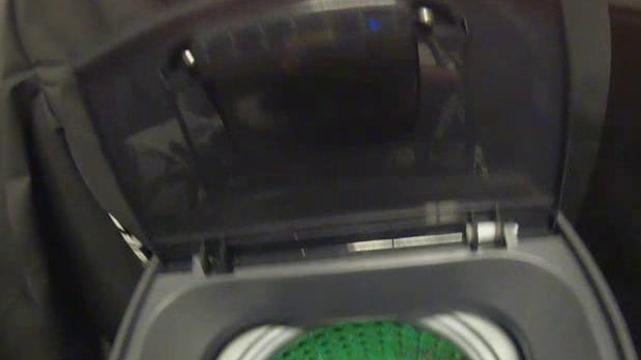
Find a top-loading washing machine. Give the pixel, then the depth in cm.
(552, 297), 19.5 cm

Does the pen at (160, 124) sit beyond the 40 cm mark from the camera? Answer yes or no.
Not found.

